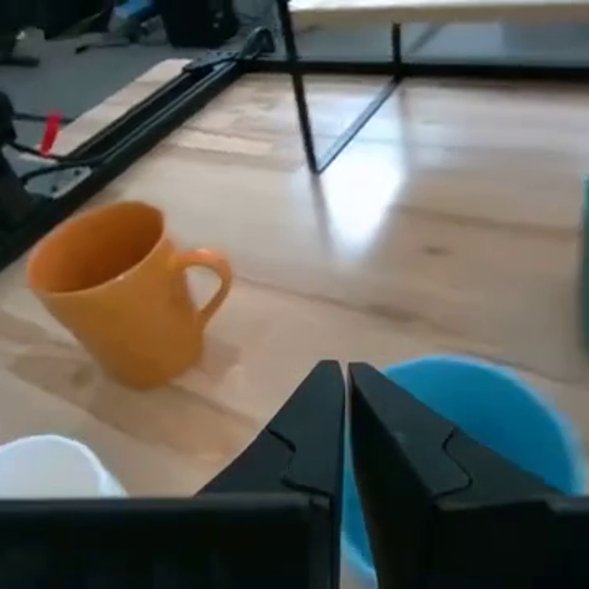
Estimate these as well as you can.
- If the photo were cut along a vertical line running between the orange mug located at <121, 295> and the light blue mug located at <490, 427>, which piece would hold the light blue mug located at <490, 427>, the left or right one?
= right
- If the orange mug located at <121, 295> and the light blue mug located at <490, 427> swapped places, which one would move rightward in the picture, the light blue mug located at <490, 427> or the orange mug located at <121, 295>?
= the orange mug
